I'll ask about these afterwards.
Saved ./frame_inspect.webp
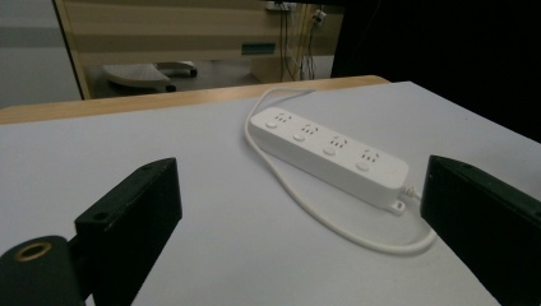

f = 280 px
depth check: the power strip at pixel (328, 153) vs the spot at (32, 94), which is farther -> the spot at (32, 94)
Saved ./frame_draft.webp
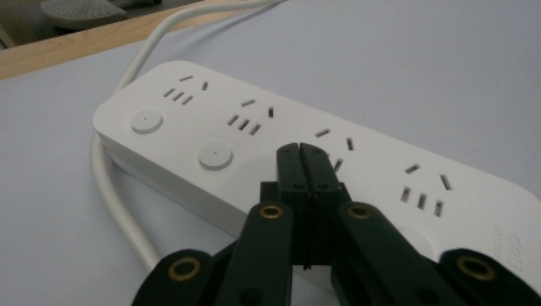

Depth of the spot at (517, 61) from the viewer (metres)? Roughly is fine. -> 0.22 m
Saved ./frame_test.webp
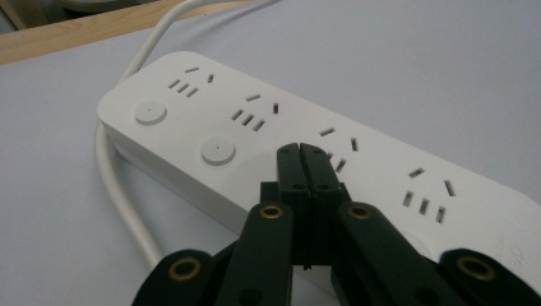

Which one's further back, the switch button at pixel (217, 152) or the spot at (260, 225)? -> the switch button at pixel (217, 152)
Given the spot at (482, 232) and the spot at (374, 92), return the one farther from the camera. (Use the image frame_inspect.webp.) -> the spot at (374, 92)
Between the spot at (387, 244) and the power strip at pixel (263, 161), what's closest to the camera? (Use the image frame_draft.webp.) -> the spot at (387, 244)
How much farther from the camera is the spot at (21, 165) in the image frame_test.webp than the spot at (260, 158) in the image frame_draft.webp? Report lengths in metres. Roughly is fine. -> 0.03 m
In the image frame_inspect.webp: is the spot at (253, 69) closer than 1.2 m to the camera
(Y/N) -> N
